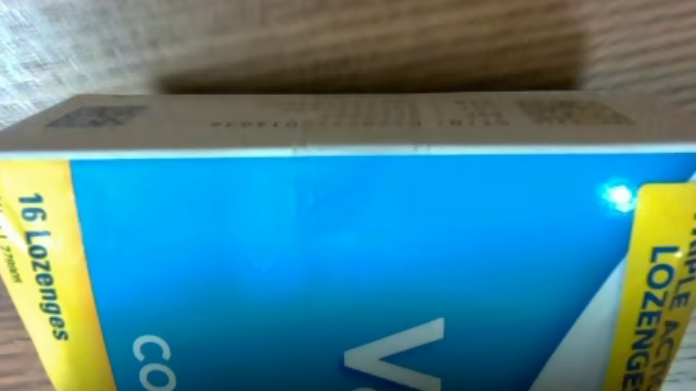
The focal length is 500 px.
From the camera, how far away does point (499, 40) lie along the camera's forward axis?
7.6 cm

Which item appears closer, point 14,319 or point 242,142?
point 242,142

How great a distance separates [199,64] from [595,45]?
6.2cm

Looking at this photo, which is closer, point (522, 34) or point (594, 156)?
point (594, 156)

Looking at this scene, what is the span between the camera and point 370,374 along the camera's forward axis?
6.2 centimetres

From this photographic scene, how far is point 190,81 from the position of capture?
0.081m

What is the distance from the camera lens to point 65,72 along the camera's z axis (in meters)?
0.081

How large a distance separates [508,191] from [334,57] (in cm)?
3.9

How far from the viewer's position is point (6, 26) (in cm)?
7.8

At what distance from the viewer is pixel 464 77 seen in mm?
79

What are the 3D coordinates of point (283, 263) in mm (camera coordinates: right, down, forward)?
(-7, 7, 55)

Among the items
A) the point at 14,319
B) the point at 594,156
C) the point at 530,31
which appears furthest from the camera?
the point at 14,319

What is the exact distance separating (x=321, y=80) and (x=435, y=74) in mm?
18

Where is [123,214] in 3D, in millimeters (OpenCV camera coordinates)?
(-24, 2, 54)

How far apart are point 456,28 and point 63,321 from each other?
6.6 cm

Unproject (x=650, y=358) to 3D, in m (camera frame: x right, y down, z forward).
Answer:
(0.038, 0.021, 0.060)

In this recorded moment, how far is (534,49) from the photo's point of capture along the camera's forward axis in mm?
77

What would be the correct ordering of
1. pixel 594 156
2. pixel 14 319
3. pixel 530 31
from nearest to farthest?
pixel 594 156, pixel 530 31, pixel 14 319

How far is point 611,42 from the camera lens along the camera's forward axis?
7.6cm

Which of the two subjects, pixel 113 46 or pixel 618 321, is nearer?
pixel 618 321

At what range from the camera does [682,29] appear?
0.074 metres

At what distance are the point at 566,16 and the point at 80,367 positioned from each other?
83 millimetres
